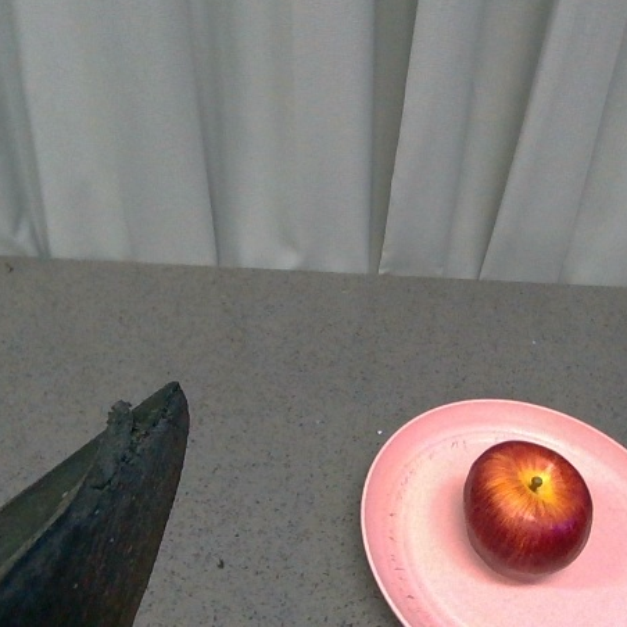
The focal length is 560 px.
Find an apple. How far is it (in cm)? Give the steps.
Location: (525, 495)
Edge pixels: (527, 441), (527, 579)
Size in the image = 579 − 441 = 138 px
True size ≈ 8.3 cm
Depth = focal length × true size ÷ size in the image = 560 × 8.3 ÷ 138 = 33.7 cm
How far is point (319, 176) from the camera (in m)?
0.630
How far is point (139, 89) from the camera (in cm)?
57.5
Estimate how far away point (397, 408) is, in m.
0.502
